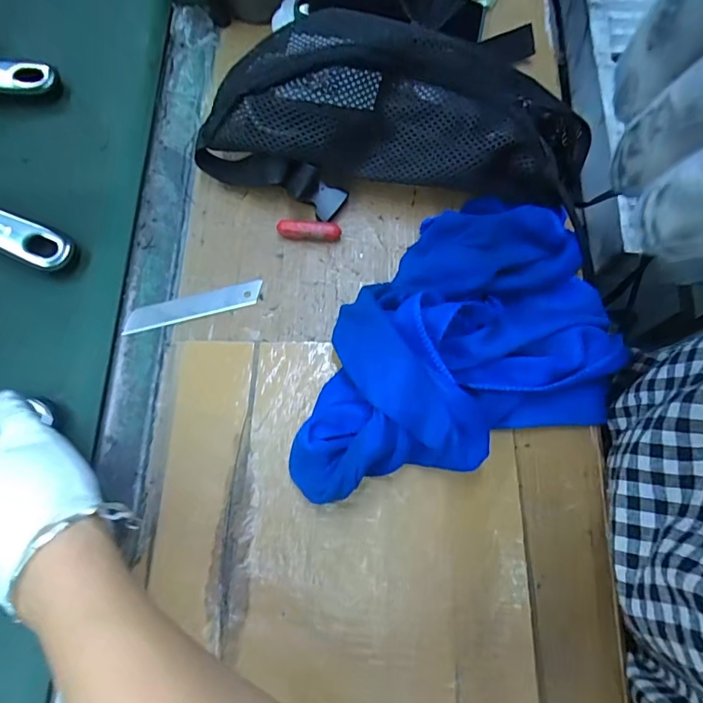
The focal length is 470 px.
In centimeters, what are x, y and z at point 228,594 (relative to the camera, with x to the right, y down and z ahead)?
(-7.8, 15.4, 29.7)

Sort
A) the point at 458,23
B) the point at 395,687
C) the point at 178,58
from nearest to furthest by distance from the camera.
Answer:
1. the point at 395,687
2. the point at 178,58
3. the point at 458,23

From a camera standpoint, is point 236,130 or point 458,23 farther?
point 458,23

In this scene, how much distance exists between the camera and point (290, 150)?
0.345m

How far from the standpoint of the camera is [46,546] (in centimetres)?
21.8

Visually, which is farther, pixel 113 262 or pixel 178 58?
pixel 178 58

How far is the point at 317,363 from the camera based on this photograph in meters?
0.342

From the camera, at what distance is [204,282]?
0.366m

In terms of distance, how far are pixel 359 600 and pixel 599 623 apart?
155 millimetres

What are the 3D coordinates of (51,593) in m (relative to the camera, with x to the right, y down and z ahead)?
(-0.134, 0.108, 0.209)

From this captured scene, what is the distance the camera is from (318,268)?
36.6 cm

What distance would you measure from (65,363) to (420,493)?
0.269 m

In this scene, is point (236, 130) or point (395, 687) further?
point (236, 130)

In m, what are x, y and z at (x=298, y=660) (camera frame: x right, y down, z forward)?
(-0.033, 0.190, 0.287)

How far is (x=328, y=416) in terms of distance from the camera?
0.306 meters

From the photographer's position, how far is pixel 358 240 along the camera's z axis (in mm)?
373

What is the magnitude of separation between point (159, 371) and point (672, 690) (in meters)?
0.369

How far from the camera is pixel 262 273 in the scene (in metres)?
0.368

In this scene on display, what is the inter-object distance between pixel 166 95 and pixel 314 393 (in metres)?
0.299

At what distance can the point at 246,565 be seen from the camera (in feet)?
0.988

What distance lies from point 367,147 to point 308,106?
0.051 metres

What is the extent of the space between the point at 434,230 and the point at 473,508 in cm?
20.4

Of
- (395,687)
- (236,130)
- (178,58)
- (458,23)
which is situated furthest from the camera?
(458,23)
